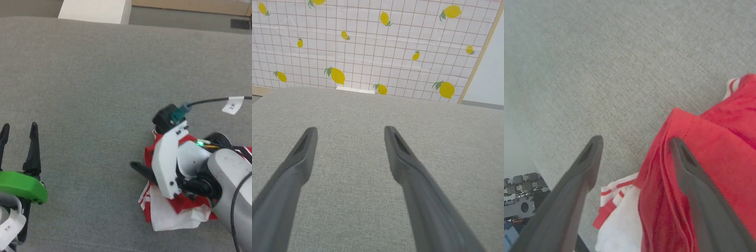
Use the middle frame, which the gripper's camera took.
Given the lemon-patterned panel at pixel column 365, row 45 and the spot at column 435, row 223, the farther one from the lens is the lemon-patterned panel at pixel column 365, row 45.
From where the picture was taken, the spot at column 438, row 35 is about 82.9 cm away.
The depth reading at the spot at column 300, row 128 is 29.2 cm.
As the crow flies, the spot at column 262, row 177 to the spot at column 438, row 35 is 90.1 cm.
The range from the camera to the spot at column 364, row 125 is 32.4 cm.
